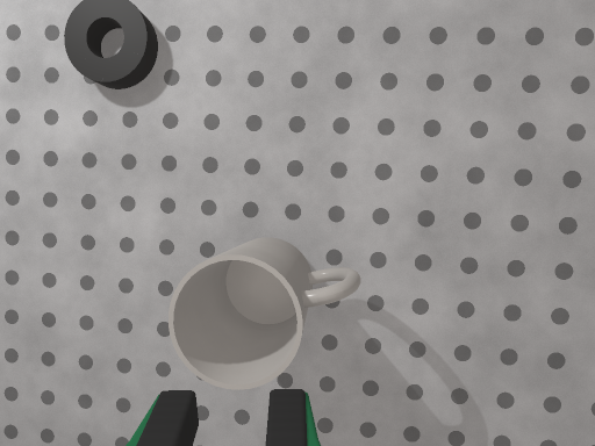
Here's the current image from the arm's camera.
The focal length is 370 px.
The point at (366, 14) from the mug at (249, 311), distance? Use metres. 0.260 metres
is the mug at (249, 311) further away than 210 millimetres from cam Yes
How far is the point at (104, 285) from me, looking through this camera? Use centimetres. 32.9 centimetres
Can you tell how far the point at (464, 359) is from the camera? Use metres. 0.303 metres
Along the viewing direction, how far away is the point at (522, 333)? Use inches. 11.7 inches
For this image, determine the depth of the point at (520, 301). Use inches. 11.7 inches
